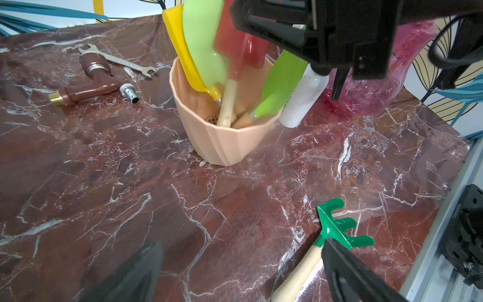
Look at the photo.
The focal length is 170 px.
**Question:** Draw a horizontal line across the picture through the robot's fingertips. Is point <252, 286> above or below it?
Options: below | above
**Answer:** below

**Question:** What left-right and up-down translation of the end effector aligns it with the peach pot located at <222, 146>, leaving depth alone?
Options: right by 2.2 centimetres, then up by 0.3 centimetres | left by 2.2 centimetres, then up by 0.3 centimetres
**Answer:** left by 2.2 centimetres, then up by 0.3 centimetres

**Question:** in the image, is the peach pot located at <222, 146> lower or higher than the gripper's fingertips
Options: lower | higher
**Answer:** higher

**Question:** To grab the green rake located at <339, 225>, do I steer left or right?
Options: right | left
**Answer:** right

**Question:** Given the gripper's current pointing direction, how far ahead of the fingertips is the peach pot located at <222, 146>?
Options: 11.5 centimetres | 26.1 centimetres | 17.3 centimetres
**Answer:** 11.5 centimetres

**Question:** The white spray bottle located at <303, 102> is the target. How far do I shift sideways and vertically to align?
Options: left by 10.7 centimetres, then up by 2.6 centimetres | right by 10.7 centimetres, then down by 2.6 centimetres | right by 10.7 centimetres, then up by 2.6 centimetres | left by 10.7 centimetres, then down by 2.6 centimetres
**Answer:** right by 10.7 centimetres, then up by 2.6 centimetres

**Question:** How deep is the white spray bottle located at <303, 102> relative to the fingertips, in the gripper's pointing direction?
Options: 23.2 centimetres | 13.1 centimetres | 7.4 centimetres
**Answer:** 23.2 centimetres

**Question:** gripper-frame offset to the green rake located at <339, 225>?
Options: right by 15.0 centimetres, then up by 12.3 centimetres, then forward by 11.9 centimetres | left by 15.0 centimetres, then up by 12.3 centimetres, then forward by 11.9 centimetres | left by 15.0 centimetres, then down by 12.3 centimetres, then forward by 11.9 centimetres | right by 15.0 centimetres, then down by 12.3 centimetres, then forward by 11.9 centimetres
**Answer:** right by 15.0 centimetres, then down by 12.3 centimetres, then forward by 11.9 centimetres

